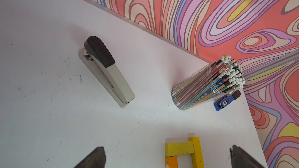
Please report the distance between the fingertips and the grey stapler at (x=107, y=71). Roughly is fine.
I'd put it at 22 cm.
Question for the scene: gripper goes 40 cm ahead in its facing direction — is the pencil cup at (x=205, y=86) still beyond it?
Nope
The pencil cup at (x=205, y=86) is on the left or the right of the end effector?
Pretty sure it's right.
